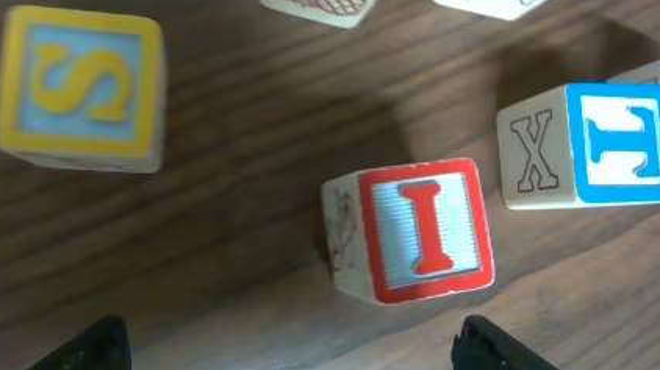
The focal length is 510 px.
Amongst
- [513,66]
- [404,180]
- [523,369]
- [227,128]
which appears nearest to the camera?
[523,369]

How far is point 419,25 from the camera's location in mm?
151

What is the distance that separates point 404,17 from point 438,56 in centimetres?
1.5

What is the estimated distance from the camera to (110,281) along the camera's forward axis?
12.2 cm

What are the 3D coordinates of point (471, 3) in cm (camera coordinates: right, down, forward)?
(4.1, -5.4, 15.1)

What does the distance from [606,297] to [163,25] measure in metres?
0.150

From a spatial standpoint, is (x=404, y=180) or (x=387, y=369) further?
(x=387, y=369)

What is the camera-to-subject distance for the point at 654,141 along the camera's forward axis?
0.131 metres

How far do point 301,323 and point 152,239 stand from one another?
0.144 feet

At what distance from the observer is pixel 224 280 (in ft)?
0.425

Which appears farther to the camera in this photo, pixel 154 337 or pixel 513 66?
pixel 513 66

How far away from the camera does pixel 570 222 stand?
0.519ft

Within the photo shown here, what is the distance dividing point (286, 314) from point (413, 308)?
3.5 cm

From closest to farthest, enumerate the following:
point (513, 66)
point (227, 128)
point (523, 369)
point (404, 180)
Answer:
1. point (523, 369)
2. point (404, 180)
3. point (227, 128)
4. point (513, 66)

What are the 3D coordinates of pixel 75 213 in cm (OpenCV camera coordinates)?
(-6.3, 0.7, 12.1)

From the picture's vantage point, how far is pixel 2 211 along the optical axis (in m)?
0.116

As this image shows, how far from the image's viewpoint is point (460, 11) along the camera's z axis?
0.155 metres

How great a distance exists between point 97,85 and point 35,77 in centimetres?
1.2

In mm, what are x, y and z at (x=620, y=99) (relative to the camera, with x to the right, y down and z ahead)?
(72, -21, 130)

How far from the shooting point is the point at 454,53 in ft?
0.503

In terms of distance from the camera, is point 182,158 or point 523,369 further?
point 182,158

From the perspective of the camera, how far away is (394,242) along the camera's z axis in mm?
110

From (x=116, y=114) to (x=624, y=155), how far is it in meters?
0.118
